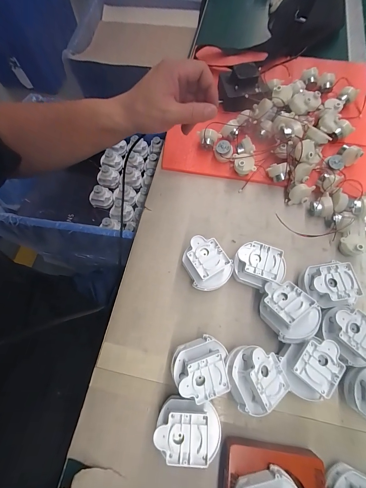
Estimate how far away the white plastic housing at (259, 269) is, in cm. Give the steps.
Edges: (233, 266), (286, 266)
Physical size: about 7.3 cm
Size in the image = 286 - 233 = 53 px
Focal length: about 230 px
Distance from the camera = focal length * physical size / size in the image = 230 * 7.3 / 53 = 31.7 cm
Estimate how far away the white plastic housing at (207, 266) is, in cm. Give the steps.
Edges: (201, 235), (201, 290)
Physical size: about 7.7 cm
Size in the image = 290 - 235 = 55 px
Distance from the camera = focal length * physical size / size in the image = 230 * 7.7 / 55 = 32.2 cm
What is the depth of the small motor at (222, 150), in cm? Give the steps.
Edges: (223, 139), (223, 162)
Physical size: about 3.9 cm
Size in the image = 162 - 139 = 23 px
Distance from the camera = focal length * physical size / size in the image = 230 * 3.9 / 23 = 39.0 cm
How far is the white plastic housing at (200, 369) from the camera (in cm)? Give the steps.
Edges: (203, 334), (203, 402)
Physical size: about 8.2 cm
Size in the image = 402 - 334 = 68 px
Distance from the camera = focal length * physical size / size in the image = 230 * 8.2 / 68 = 27.7 cm
